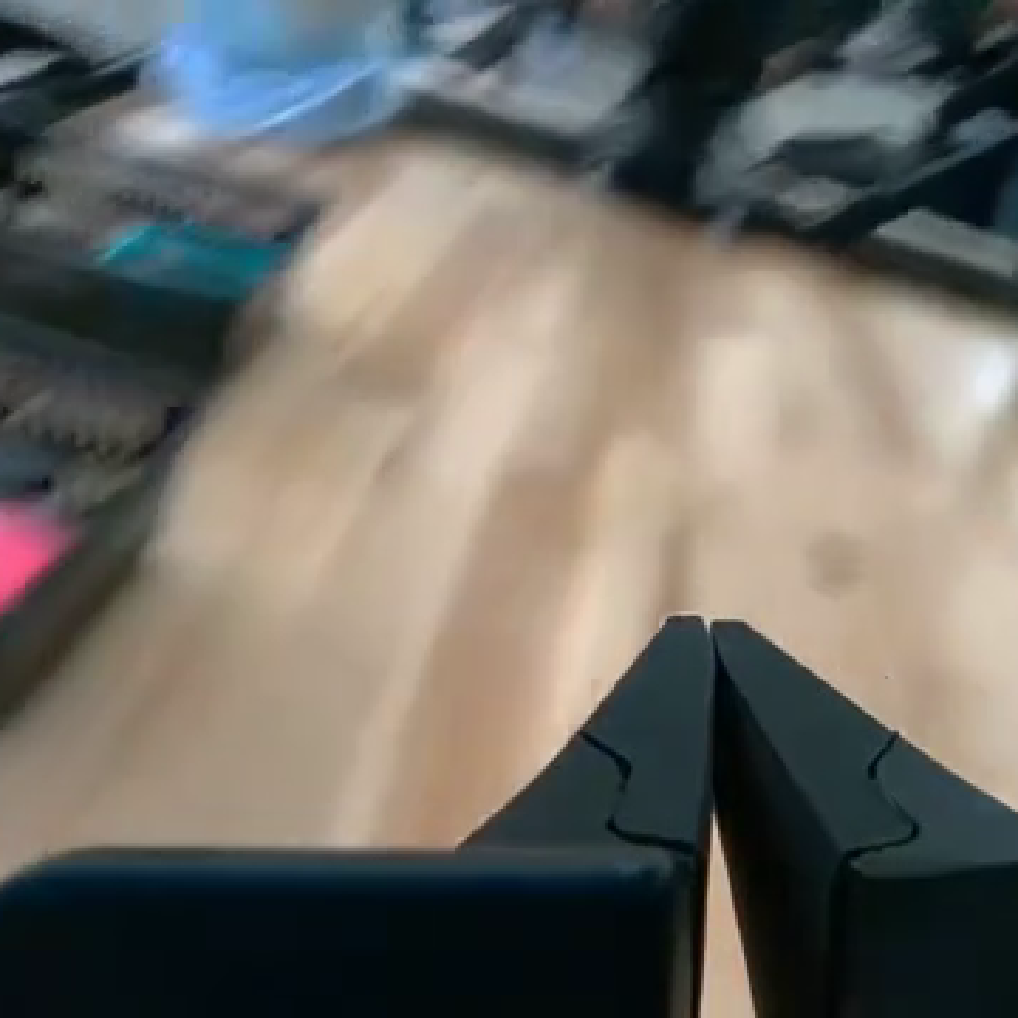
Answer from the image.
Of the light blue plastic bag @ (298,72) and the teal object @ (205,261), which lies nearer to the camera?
Should be the teal object.

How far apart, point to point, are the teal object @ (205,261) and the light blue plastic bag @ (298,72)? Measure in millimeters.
Close to 269 mm.

